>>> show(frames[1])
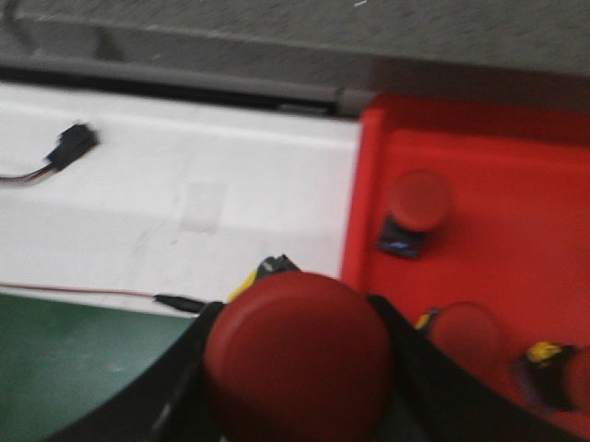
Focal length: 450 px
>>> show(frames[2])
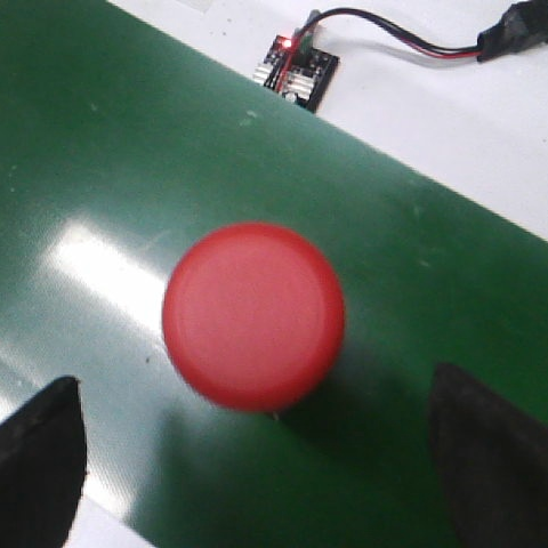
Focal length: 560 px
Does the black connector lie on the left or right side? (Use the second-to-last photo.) left
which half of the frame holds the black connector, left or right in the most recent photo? right
